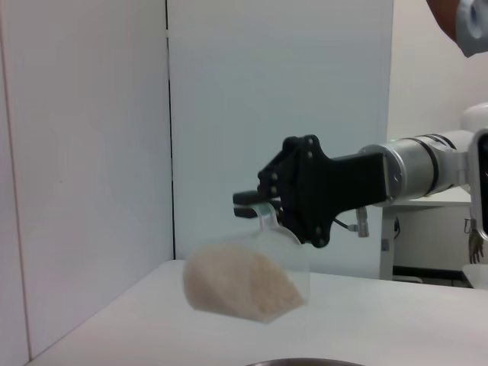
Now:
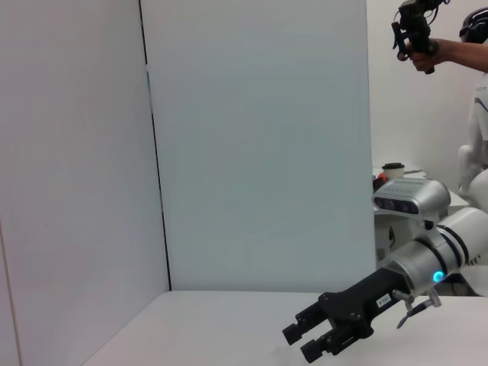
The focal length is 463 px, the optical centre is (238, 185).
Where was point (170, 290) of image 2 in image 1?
[174, 259]
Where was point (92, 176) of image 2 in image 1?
[106, 138]
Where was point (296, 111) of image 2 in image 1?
[314, 90]
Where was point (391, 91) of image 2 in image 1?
[410, 83]
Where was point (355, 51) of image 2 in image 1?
[380, 33]
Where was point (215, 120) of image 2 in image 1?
[232, 93]
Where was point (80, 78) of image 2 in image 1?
[101, 39]
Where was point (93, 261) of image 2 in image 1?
[102, 221]
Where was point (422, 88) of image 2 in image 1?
[441, 81]
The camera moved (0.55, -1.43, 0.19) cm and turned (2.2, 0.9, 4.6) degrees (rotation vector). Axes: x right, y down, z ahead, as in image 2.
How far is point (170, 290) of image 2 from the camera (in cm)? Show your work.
In image 1: (174, 259)
Lens distortion: small
Corrected for the turn = (174, 259) rotated by (-2.2, -0.9, -4.6) degrees = (173, 283)
Parallax in y = 283 - 290 = -7 px, too small to triangulate
Estimated depth ≈ 95.6 cm
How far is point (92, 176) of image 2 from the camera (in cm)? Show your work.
In image 1: (106, 138)
Lens distortion: small
Corrected for the turn = (106, 138) rotated by (-2.2, -0.9, -4.6) degrees = (96, 167)
Parallax in y = 167 - 176 = -9 px, too small to triangulate
Estimated depth ≈ 70.2 cm
